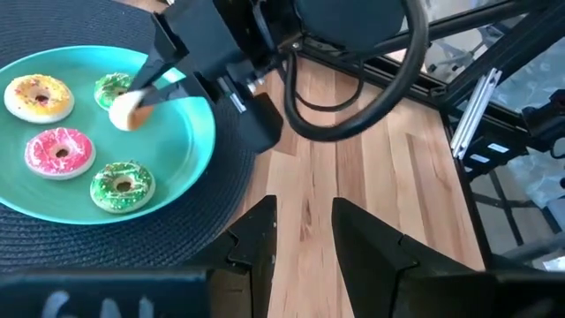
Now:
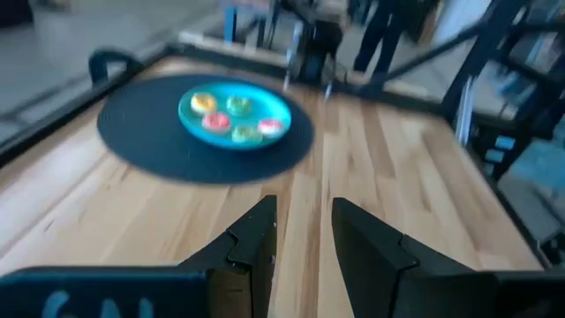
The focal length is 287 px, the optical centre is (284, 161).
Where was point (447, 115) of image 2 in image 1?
[442, 108]
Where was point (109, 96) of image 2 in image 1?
out of view
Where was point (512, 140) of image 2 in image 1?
[505, 148]
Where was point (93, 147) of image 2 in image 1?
out of view
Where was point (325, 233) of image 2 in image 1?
out of view
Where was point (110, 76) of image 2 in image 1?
out of view
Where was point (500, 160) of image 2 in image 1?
[482, 165]
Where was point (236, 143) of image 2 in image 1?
[92, 218]
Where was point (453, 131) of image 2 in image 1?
[447, 138]
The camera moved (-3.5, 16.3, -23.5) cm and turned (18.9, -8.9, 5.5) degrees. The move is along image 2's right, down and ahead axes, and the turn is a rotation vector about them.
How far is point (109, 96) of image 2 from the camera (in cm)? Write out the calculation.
Same point in image 1: out of view, so can't triangulate
Estimated depth ≈ 53.4 cm
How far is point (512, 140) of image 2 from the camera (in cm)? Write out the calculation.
Same point in image 1: (505, 148)
Lens distortion: small
Without the rotation = (505, 148) rotated by (-18.9, 8.9, -5.5) degrees = (597, 222)
Parallax in x = 597 − 512 = 85 px
Pixels from centre = 597 − 284 = 313 px
Depth = (focal length × move right − pixels from centre × move ahead) / parallax = (287 × (-3.5) − 313 × (-23.5)) / 85 = (-1004.5 − (-7355.5)) / 85 = 6351 / 85 = 74.7 cm
